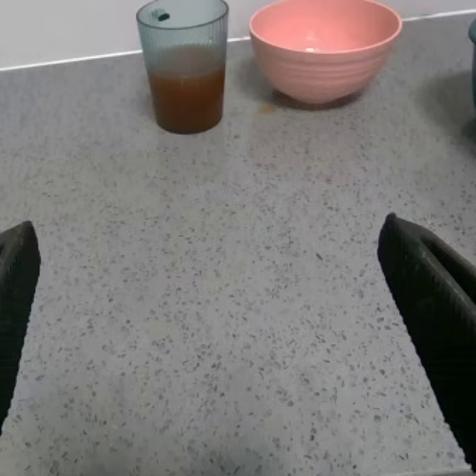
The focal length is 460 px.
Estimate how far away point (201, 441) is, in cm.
25.2
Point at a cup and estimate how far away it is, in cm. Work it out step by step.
Location: (184, 64)
Opposite edges: (146, 67), (224, 67)
Apparent size = 224 - 146 = 78 px
True size ~ 7.3 cm
Depth = focal length * true size / apparent size = 460 * 7.3 / 78 = 43.1 cm
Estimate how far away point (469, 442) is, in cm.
8.5
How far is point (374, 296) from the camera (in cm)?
30.8
